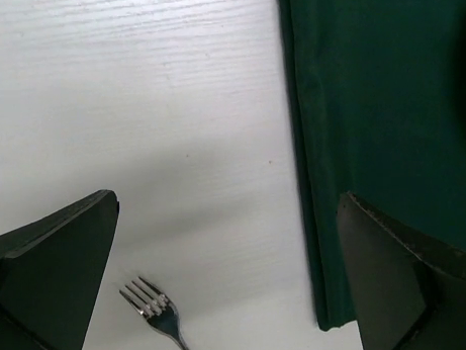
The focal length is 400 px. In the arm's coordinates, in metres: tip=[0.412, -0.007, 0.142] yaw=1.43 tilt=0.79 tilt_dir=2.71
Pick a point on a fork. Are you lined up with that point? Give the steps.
Fork: pixel (153, 304)
Spot straight below the gripper: (182, 156)
Offset right in the image ≈ -0.023 m
Offset up in the image ≈ -0.107 m
Image right, in the arm's axes = (cos(yaw), sin(yaw)) = (cos(1.43), sin(1.43)) = (0.140, 0.990)
Image up, in the arm's axes = (-sin(yaw), cos(yaw)) = (-0.990, 0.140)
Move = offset right × image right + offset up × image up = -0.023 × (0.140, 0.990) + (-0.107) × (-0.990, 0.140) = (0.103, -0.038) m
Goal = tip + move = (0.412, -0.007) + (0.103, -0.038) = (0.515, -0.045) m
Length of the move = √(0.103² + (-0.038)²) = 0.110 m
Lined up (within 0.02 m)? 0.110 ≥ 0.02, so no
